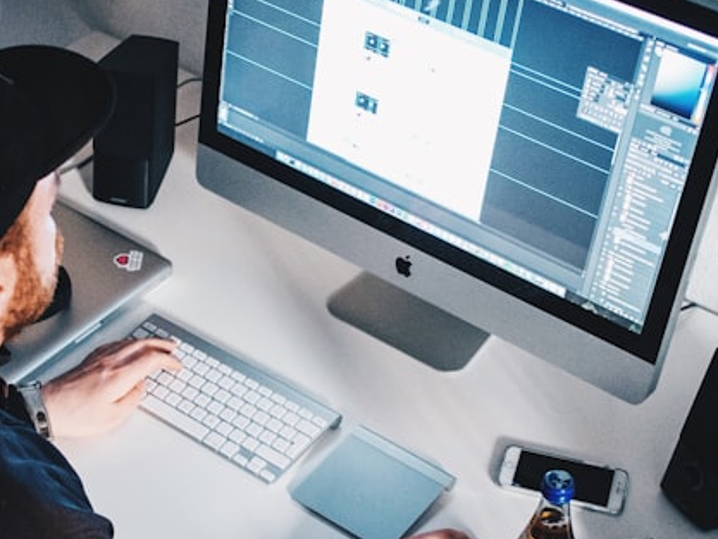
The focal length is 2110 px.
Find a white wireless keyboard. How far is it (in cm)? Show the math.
Location: (233, 403)
Opposite edges: (129, 336), (309, 448)
Size in pixels = √((309 - 129)² + (448 - 336)²) = 212 px
True size ≈ 21.7 cm
Depth = focal length × true size / size in pixels = 2110 × 21.7 / 212 = 216.0 cm
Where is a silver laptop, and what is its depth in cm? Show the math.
Location: (90, 291)
Opposite edges: (14, 381), (129, 238)
Size in pixels = √((129 - 14)² + (381 - 238)²) = 184 px
True size ≈ 20.1 cm
Depth = focal length × true size / size in pixels = 2110 × 20.1 / 184 = 230.5 cm
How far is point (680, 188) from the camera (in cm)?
196.7
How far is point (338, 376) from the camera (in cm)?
224.0
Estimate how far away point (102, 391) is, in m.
2.139
